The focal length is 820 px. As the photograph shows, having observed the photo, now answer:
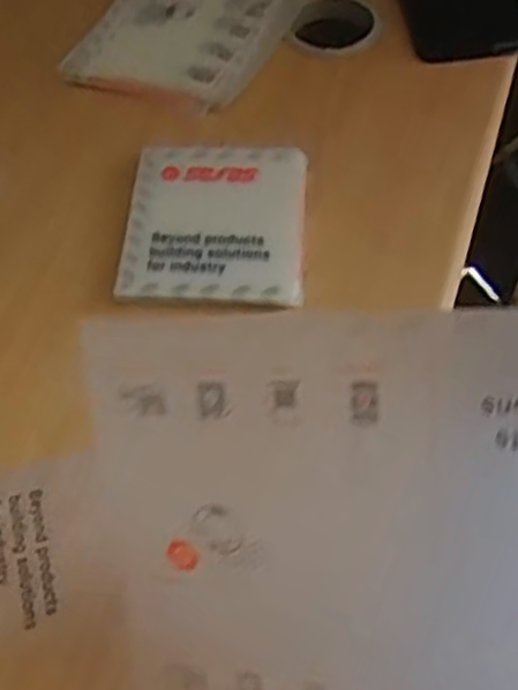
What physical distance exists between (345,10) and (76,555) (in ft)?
1.36

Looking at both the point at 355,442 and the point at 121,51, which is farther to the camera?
the point at 121,51

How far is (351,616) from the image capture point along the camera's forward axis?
273 mm

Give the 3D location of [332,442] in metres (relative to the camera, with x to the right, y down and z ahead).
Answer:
(0.023, 0.031, 0.257)

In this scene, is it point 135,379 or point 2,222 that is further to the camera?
point 2,222

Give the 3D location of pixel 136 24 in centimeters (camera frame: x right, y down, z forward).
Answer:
(-8.2, -21.4, 56.5)

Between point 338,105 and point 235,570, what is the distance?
0.33m

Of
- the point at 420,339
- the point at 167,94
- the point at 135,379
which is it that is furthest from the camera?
the point at 167,94

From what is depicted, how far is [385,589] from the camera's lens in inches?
10.43

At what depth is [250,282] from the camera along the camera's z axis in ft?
1.43

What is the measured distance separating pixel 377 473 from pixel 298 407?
3.2 cm

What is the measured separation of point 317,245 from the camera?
1.515 ft

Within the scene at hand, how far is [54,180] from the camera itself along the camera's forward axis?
512 millimetres

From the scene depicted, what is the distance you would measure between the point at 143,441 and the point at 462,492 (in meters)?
0.11

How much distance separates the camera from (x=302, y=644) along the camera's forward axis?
11.10 inches

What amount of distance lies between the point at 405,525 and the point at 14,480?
0.673 feet

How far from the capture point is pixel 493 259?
129.6cm

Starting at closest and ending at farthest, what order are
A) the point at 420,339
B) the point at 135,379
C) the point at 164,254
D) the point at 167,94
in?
1. the point at 420,339
2. the point at 135,379
3. the point at 164,254
4. the point at 167,94

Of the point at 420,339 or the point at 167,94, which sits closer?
the point at 420,339

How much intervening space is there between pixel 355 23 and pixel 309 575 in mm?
428

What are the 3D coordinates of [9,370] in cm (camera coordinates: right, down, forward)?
(-12.7, 1.3, 41.3)

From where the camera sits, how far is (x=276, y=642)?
0.28m

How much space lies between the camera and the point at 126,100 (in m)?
0.54
